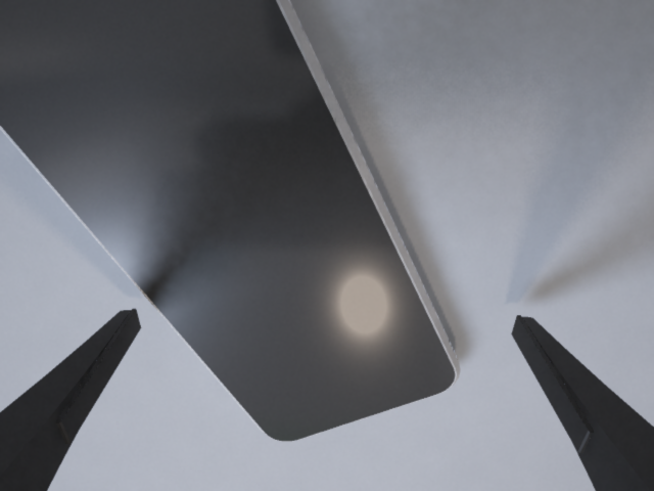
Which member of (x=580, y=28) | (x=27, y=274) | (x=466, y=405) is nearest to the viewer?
(x=580, y=28)

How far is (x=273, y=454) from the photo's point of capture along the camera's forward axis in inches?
6.22

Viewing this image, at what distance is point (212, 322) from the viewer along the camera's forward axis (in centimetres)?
11.7

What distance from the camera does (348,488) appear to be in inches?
6.61

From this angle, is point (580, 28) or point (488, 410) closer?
point (580, 28)

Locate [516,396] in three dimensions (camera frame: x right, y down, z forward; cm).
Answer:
(6.5, 5.1, 14.2)

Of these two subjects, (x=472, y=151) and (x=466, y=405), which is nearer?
(x=472, y=151)

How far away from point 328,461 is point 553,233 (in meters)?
0.116

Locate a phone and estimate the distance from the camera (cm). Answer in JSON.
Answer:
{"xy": [228, 198], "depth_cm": 9.9}

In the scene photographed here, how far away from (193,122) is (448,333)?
0.309 ft

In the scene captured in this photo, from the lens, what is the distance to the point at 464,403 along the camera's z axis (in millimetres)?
144

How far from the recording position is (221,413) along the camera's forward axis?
14.7 cm

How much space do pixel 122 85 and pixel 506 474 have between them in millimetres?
183

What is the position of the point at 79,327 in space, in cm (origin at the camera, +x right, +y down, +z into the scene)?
(-7.7, 2.6, 12.9)

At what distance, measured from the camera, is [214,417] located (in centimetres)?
14.8

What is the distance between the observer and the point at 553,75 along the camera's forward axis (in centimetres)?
9.3

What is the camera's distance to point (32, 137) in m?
0.093

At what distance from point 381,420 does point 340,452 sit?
0.075ft
